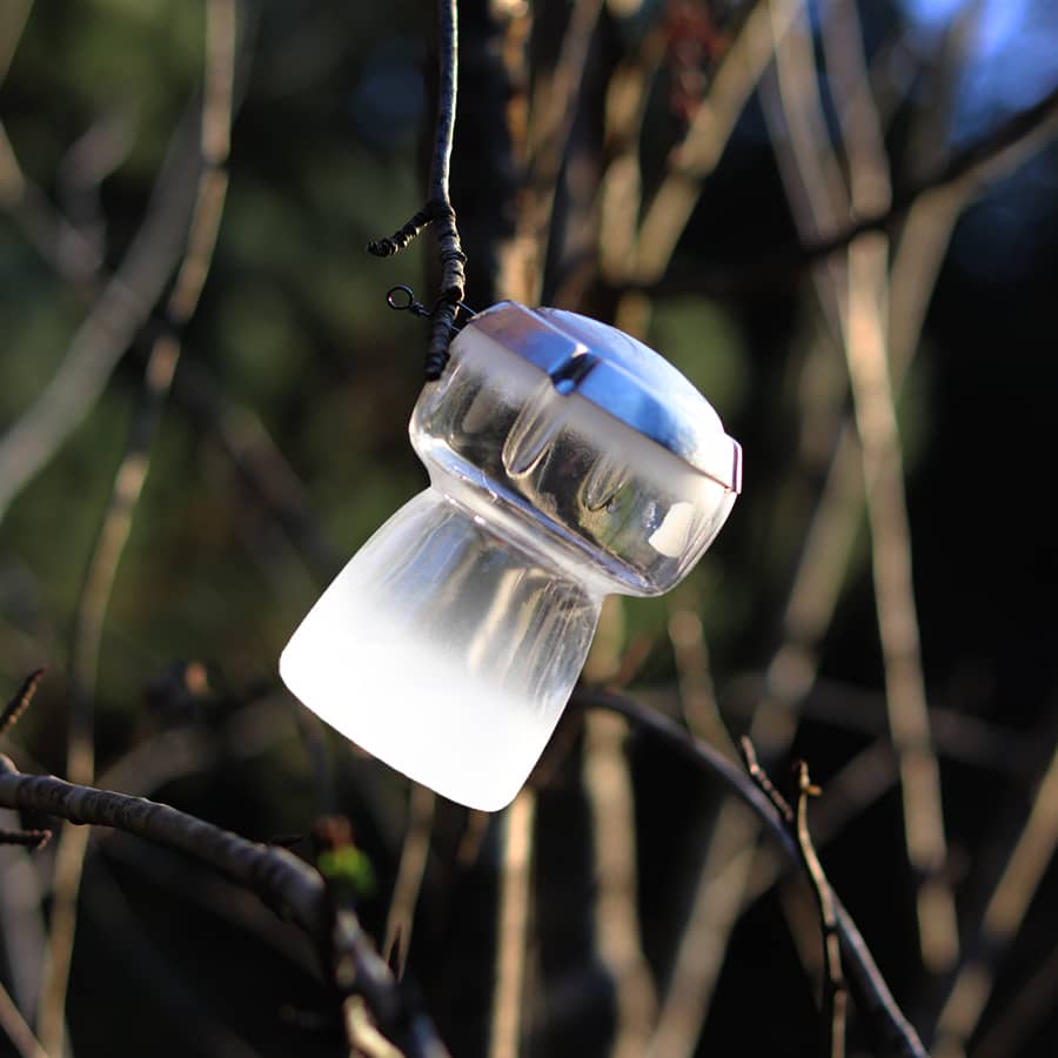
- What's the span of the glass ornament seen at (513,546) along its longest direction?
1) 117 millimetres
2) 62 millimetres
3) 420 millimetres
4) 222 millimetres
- 2)
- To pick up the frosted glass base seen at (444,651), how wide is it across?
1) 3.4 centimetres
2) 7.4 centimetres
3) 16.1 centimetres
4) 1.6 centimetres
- 1)
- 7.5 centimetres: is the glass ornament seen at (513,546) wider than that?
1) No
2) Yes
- 1)
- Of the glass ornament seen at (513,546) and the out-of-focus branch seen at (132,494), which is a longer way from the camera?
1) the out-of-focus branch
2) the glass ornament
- 1)
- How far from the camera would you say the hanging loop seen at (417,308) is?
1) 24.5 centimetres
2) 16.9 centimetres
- 1)
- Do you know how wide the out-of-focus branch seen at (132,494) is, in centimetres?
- 0.6 centimetres
